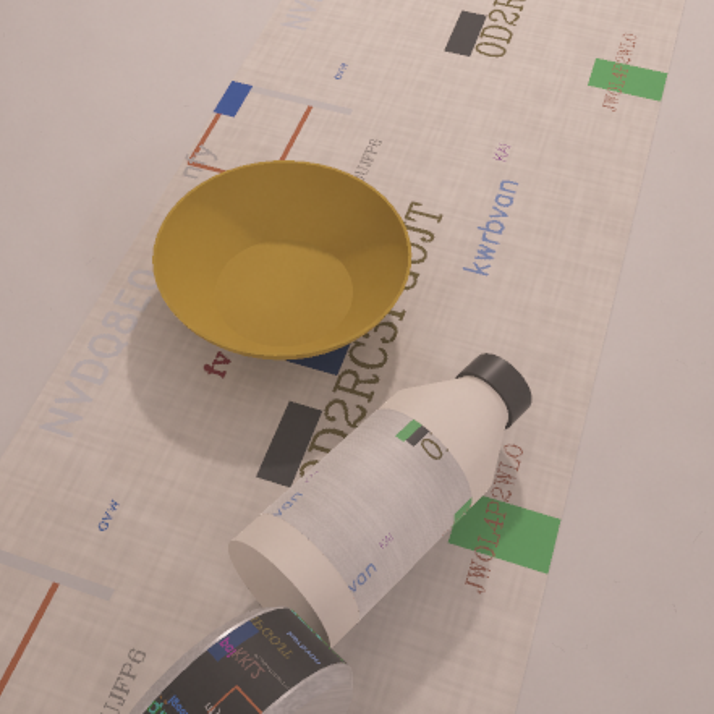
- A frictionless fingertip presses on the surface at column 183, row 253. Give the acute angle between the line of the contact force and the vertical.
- 48°
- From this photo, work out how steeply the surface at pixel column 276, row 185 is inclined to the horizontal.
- 53°
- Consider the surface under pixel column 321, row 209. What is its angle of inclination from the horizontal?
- 46°
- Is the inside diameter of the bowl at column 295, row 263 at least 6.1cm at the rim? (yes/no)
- yes
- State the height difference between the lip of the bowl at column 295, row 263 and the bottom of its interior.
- 2.9cm
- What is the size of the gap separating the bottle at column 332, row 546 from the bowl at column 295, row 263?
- 3.3cm
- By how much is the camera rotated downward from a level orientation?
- 54°
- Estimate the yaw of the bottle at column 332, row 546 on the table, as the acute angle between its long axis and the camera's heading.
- 41°
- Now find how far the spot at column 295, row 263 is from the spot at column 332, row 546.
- 18.0cm
